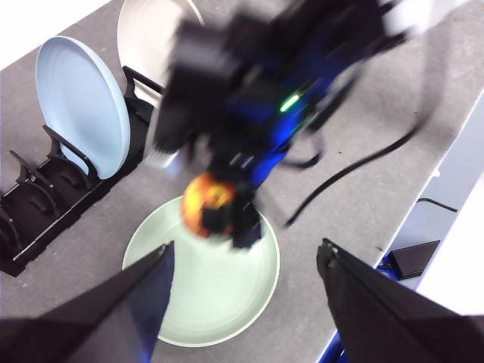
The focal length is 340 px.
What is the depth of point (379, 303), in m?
0.086
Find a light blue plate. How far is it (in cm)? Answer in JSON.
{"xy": [84, 105], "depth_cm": 51.0}
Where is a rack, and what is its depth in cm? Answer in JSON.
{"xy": [45, 200], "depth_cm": 50.9}
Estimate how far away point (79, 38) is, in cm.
72.7
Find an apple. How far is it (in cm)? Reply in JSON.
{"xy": [195, 204], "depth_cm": 30.1}
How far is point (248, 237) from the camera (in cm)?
31.9
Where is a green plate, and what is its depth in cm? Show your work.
Location: (205, 296)
Endpoints: (172, 200), (240, 332)
Size in the image = √((240 - 172)² + (332 - 200)²) = 148 px
Actual size ≈ 19.9 cm
Depth = focal length · actual size / size in the image = 340 · 19.9 / 148 = 45.7 cm
